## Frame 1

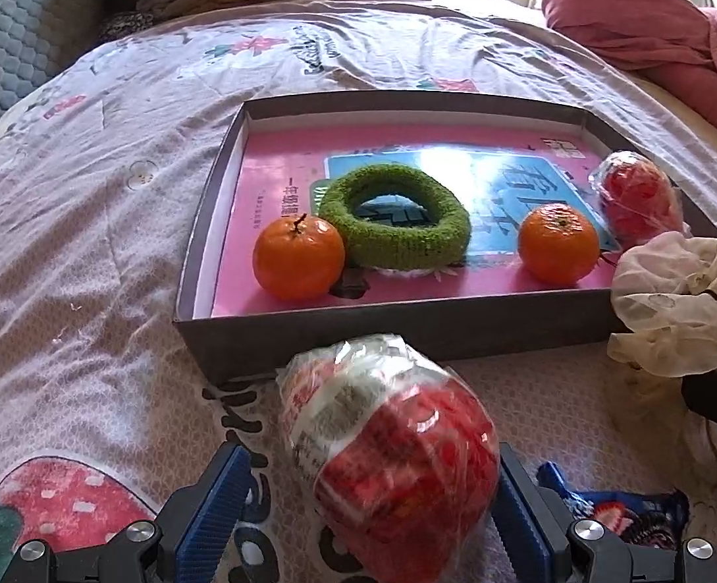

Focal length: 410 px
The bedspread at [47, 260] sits 7.8 inches from the camera.
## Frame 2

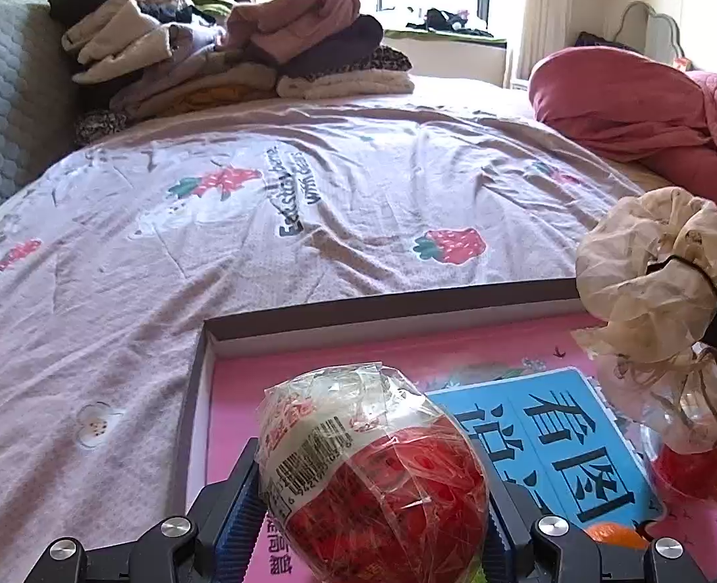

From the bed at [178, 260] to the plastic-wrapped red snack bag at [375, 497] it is 12.4 inches.
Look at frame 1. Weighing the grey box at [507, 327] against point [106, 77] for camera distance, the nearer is the grey box at [507, 327].
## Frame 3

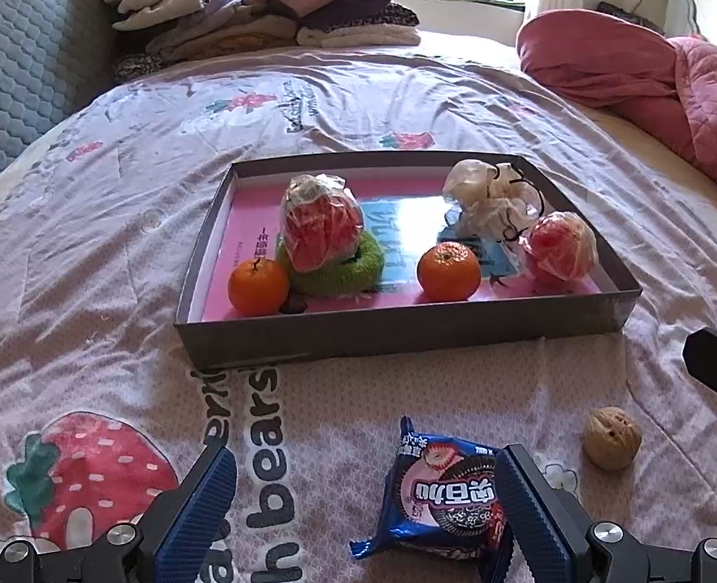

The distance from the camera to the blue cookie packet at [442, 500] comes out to 5.8 inches.
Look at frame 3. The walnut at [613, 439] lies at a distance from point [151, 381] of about 10.4 inches.
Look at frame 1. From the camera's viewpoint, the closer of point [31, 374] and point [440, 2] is point [31, 374].
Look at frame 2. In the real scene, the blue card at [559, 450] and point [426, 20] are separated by 122.1 inches, point to point.
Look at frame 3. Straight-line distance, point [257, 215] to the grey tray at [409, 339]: 7.7 inches.
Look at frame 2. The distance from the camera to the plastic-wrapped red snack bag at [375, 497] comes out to 2.8 inches.
